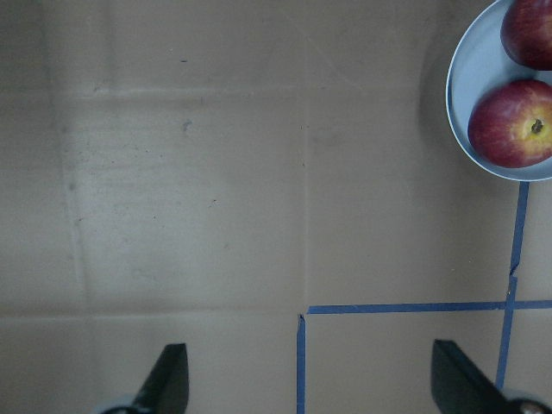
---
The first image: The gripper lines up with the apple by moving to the right.
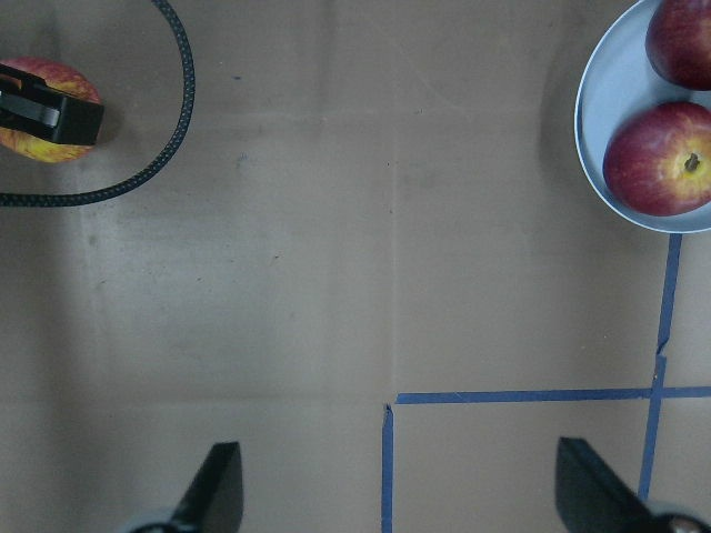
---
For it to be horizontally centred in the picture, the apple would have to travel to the left.
